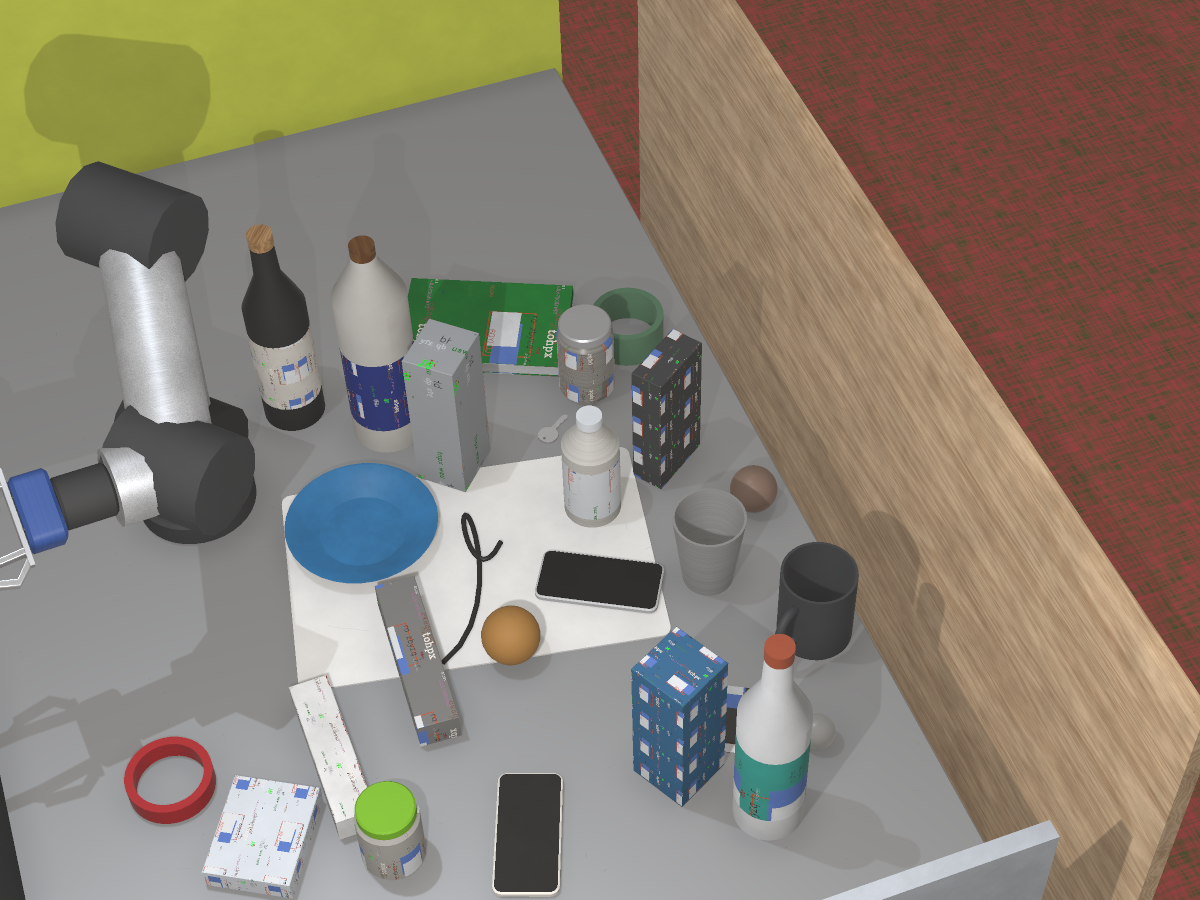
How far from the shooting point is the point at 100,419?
257.3cm

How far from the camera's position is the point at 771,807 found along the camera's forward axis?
6.935ft

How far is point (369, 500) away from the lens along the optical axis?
8.102 feet

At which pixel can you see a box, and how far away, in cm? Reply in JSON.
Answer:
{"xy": [263, 836], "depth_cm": 215.0}

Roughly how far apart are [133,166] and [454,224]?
466 millimetres

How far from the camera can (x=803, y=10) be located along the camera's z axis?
13.726 feet

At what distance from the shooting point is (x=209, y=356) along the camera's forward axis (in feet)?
8.658

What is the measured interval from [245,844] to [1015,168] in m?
2.271

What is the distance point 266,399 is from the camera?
2.523 meters

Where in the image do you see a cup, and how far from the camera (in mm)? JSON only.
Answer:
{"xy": [708, 538], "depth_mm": 2389}

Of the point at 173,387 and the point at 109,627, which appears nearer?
the point at 173,387

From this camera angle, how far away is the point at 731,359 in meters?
3.046

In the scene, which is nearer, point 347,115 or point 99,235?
point 99,235

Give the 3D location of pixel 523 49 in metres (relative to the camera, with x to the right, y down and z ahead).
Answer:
(-0.110, -0.576, 2.953)

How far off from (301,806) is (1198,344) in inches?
79.35

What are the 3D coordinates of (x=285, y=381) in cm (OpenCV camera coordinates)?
(-38.0, -8.3, 248.4)

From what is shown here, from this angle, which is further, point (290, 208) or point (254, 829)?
point (290, 208)

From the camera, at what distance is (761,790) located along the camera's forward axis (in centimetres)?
209.2

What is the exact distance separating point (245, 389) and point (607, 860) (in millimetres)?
815
